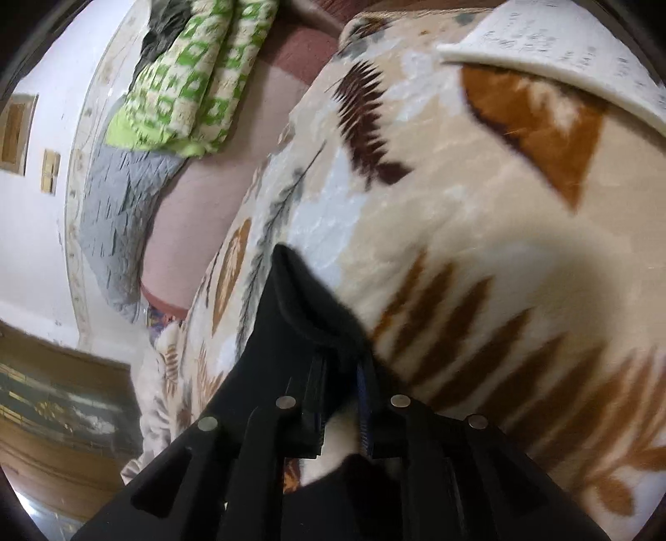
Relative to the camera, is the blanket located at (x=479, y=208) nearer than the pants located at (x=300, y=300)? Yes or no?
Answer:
Yes
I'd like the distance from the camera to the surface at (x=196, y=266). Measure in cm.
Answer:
Around 52.5 centimeters
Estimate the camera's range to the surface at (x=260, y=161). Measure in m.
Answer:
Around 0.392 meters
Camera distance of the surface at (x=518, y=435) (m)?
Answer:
Around 0.061 meters
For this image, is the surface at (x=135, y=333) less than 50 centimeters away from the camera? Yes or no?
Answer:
No
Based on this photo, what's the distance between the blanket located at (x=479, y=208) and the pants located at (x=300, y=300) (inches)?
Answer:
Around 4.3 inches
